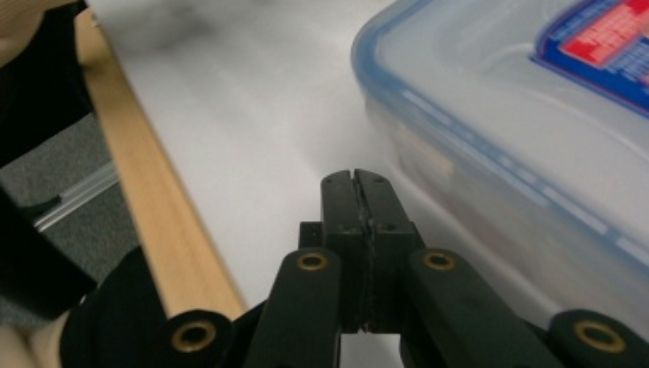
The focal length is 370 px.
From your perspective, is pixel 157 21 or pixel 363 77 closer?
pixel 363 77

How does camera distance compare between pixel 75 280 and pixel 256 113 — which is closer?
pixel 256 113

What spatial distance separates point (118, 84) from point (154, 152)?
0.073 meters

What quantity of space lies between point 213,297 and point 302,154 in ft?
0.221

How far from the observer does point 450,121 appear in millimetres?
83

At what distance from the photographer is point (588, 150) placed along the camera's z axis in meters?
0.070

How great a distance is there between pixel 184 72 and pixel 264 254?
0.125 m

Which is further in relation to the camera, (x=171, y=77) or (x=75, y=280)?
(x=75, y=280)

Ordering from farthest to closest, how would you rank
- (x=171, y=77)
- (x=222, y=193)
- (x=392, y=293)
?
(x=171, y=77) → (x=222, y=193) → (x=392, y=293)

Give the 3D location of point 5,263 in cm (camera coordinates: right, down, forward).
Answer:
(-26.1, 6.5, 30.0)

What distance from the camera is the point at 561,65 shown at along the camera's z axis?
8.1 centimetres

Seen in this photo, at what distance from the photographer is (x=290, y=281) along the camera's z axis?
0.065m

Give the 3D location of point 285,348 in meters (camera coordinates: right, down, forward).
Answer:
(-0.005, 0.023, 0.051)

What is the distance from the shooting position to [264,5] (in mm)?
214

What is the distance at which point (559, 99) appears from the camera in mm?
77

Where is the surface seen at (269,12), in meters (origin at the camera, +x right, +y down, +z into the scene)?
(-0.031, -0.098, 0.210)

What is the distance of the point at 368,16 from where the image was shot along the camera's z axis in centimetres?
18.8

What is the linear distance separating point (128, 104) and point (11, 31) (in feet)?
0.215

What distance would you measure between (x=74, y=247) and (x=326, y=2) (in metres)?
1.146

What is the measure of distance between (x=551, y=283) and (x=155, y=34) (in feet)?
0.785

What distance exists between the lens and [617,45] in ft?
0.263

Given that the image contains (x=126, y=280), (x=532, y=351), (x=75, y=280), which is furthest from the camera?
(x=75, y=280)

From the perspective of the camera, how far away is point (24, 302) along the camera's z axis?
32.7 cm
